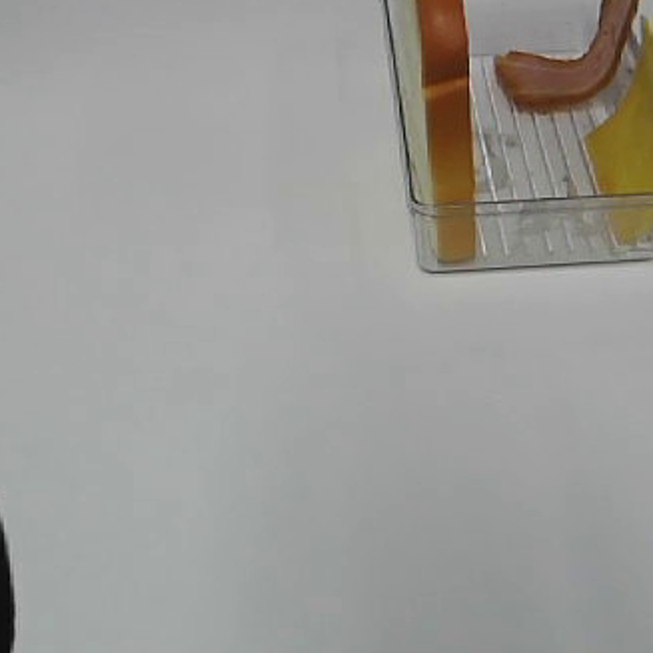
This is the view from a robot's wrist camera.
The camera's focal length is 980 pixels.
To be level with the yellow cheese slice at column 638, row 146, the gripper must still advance 39.1 centimeters.
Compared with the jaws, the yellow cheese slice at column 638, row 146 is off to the right.
